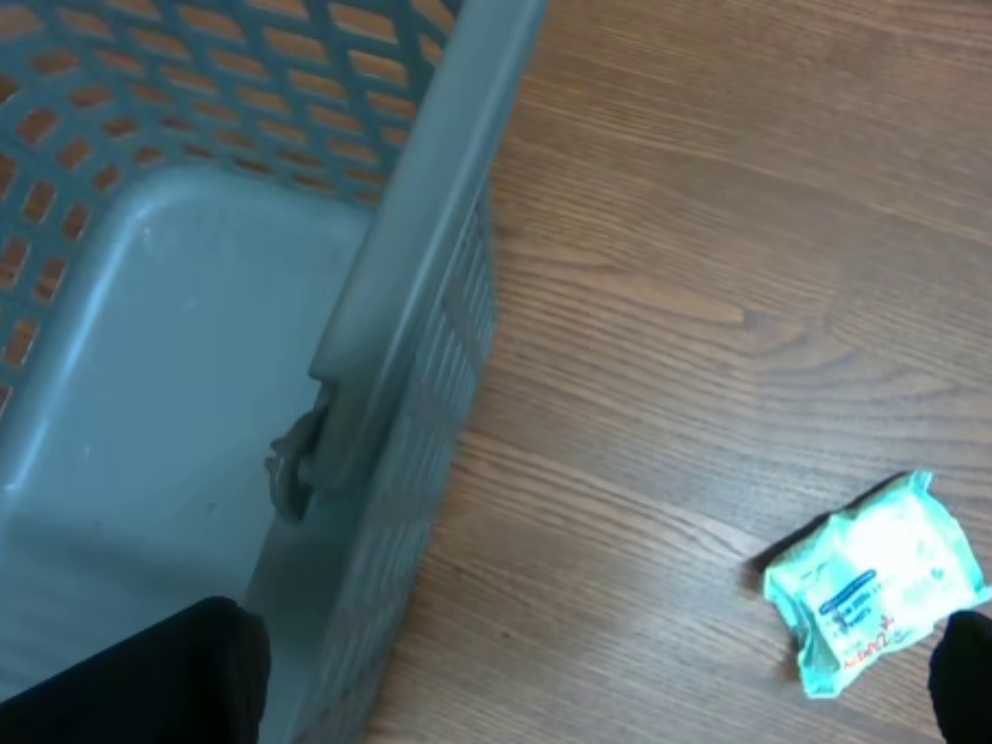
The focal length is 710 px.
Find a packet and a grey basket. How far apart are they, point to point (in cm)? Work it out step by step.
Packet: at (877, 575), depth ≈ 36.7 cm
Grey basket: at (166, 153), depth ≈ 38.9 cm
Offset across the image ≈ 44.7 cm
Depth offset = 38.9 - 36.7 = 2.2 cm
Total distance = √(offset across the image² + depth offset²) = √(44.7² + 2.2²) = 44.8 cm
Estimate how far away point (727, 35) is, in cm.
44.8
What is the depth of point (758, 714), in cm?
37.8
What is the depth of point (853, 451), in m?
0.401
